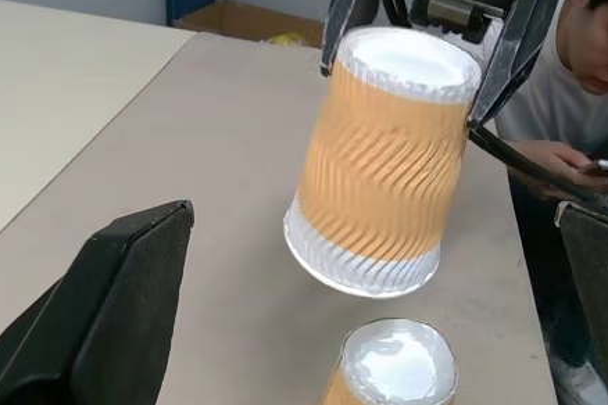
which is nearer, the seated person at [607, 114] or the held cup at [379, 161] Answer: The held cup.
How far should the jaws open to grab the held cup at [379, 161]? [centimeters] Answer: 5.9 cm.
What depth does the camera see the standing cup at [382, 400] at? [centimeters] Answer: 21.8 cm.
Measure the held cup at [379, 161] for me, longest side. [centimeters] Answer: 10.8 cm.
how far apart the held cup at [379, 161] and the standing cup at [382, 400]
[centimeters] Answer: 9.7 cm.
